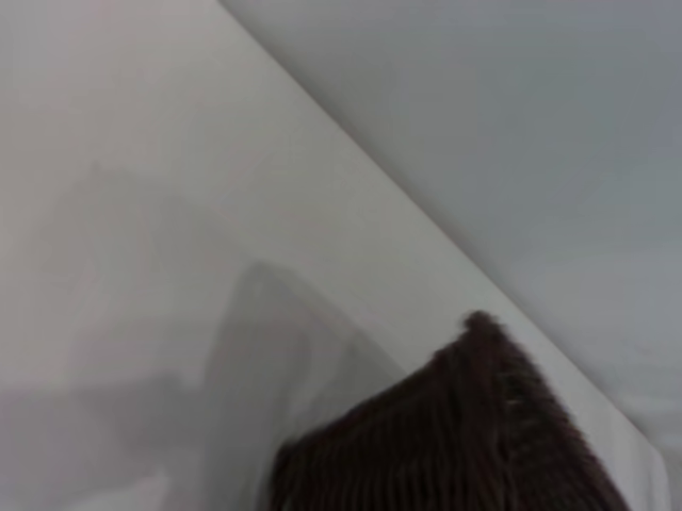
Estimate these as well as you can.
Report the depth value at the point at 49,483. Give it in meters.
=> 0.245 m.
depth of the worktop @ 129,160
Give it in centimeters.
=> 31.7 cm.
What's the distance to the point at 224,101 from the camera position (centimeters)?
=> 37.9 cm.
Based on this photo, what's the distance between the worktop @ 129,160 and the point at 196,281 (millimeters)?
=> 67 mm.
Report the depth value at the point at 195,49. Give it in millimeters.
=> 376 mm.
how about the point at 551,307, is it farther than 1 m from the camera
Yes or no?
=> No.
